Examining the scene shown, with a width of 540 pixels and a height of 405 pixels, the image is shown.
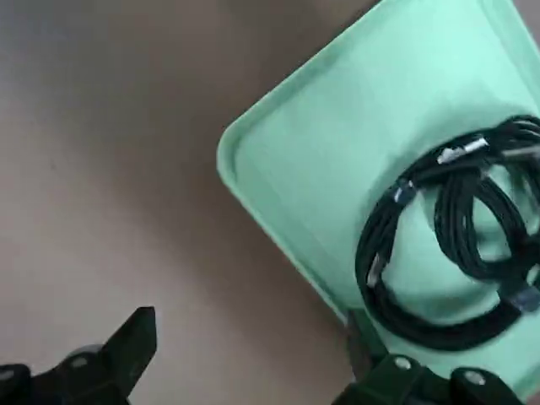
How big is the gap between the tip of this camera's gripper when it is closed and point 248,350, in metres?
0.16

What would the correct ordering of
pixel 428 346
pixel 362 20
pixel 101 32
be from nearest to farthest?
1. pixel 101 32
2. pixel 362 20
3. pixel 428 346

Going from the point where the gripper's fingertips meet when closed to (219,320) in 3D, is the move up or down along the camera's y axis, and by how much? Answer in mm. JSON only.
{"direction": "down", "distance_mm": 48}

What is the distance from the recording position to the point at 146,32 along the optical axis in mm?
245

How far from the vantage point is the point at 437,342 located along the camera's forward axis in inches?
11.12

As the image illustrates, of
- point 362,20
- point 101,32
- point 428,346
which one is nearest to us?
point 101,32

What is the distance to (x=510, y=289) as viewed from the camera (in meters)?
0.28

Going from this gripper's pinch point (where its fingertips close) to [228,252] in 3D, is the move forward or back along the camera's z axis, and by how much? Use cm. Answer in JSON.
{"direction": "forward", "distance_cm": 12.1}

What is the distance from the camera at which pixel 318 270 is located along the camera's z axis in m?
0.29

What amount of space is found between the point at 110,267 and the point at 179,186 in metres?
0.09

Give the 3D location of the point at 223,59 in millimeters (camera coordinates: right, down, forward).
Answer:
(-38, -115, 254)

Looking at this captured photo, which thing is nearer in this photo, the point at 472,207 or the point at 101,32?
the point at 101,32

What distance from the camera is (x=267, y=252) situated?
0.28 metres

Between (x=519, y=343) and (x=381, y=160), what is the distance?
236mm

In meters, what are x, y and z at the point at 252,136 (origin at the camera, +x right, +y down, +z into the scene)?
(-0.015, -0.058, 0.266)

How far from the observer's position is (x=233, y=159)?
0.873 ft

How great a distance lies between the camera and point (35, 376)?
10.0 centimetres

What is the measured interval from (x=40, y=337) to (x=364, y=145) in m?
0.31

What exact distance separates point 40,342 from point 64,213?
111mm

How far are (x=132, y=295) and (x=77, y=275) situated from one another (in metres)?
0.05

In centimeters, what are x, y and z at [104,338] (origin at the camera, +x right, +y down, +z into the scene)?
(-14.1, 11.1, 27.4)

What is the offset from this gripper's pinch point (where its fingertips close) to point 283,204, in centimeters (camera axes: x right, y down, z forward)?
(1.8, -5.3, 12.1)

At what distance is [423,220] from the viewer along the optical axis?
11.60 inches

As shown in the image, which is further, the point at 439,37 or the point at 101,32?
the point at 439,37

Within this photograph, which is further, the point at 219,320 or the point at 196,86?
the point at 219,320

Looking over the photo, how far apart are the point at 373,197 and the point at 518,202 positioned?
0.14 metres

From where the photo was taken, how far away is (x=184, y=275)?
275 mm
